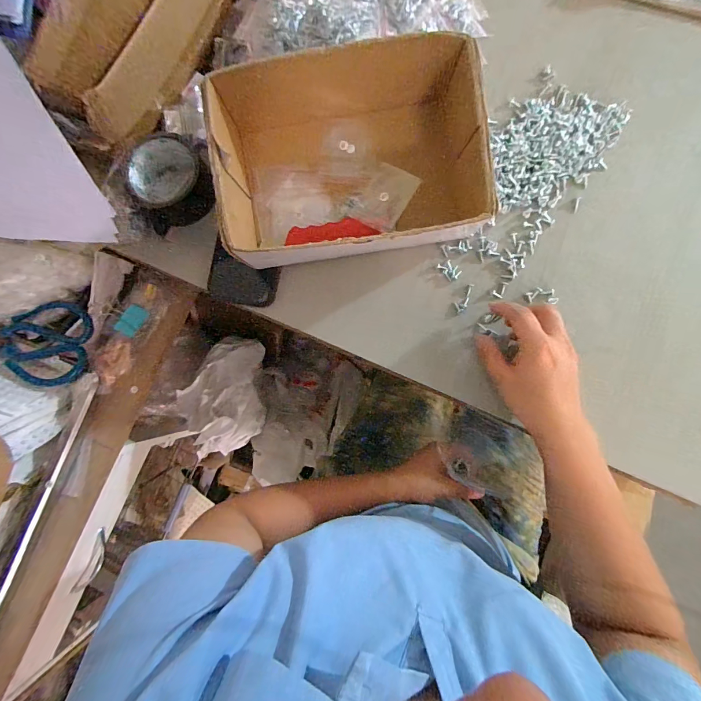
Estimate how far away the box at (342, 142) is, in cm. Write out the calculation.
Endpoints: (211, 170), (488, 129)
Actual size ≈ 28.7 cm
Size in the image = √((488 - 211)² + (170 - 129)²) = 280 px
Focal length ≈ 360 px
Depth = focal length · actual size / size in the image = 360 · 28.7 / 280 = 36.9 cm
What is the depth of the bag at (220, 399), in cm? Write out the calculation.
Endpoints: (226, 337), (226, 455)
Actual size ≈ 23.8 cm
Size in the image = 455 - 337 = 118 px
Depth = focal length · actual size / size in the image = 360 · 23.8 / 118 = 72.6 cm
